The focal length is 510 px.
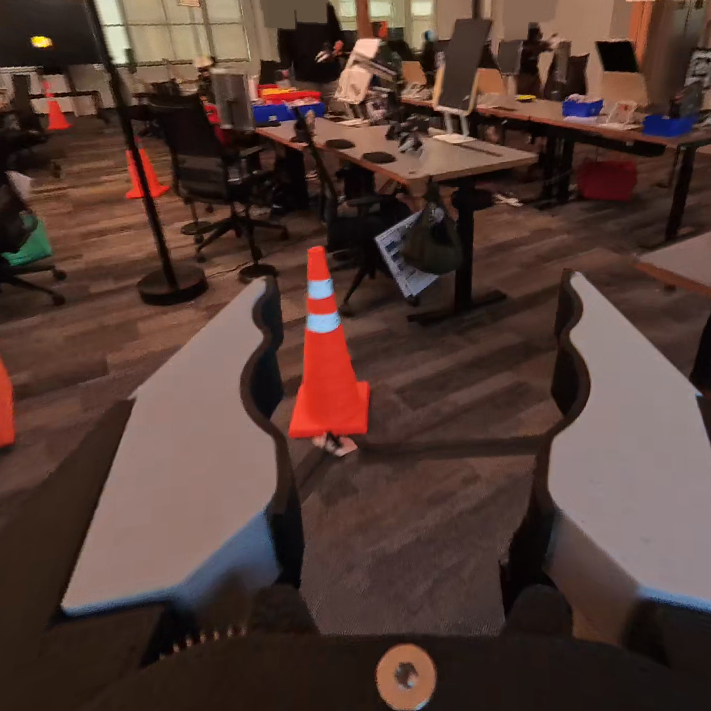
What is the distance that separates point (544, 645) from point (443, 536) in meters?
1.626

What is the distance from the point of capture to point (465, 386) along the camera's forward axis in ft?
7.138

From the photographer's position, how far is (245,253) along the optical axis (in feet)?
12.024

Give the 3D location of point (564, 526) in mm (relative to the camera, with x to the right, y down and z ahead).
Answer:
(29, 23, 68)

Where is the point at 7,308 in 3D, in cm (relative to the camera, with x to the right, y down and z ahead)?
(-192.2, -28.6, 320.9)

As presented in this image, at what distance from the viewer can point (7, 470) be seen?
2055 mm

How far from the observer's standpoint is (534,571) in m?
1.367

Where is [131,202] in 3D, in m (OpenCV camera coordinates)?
(-1.965, -1.420, 4.913)

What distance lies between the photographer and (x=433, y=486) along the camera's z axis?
1748 mm

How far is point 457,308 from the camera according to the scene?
2.676 meters

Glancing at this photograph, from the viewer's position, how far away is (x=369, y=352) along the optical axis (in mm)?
2459

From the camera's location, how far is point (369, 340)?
2558 millimetres

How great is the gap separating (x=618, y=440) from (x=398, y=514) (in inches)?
65.41

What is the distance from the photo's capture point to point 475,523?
1.596 metres

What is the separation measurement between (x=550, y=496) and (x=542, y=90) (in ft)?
17.626
